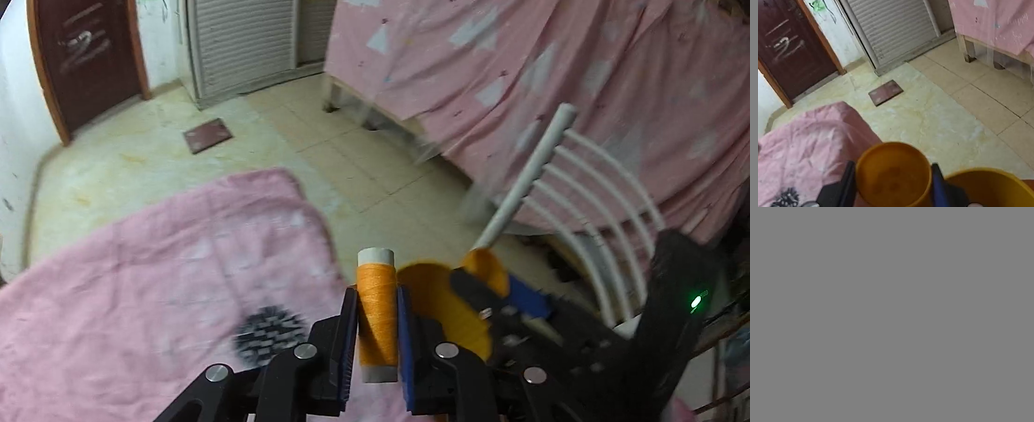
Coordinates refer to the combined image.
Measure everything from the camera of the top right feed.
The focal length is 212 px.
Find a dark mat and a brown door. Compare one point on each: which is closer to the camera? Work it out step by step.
Dark mat: at (886, 92), depth: about 179.9 cm
Brown door: at (776, 30), depth: about 209.1 cm
Compare the depths: 179.9 < 209.1
Closer to the camera: dark mat
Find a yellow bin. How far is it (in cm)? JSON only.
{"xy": [1008, 194], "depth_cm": 24.8}
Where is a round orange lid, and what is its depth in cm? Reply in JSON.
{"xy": [893, 176], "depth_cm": 11.3}
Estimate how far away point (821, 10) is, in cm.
210.2
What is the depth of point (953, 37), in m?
2.095
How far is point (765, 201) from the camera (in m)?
0.207
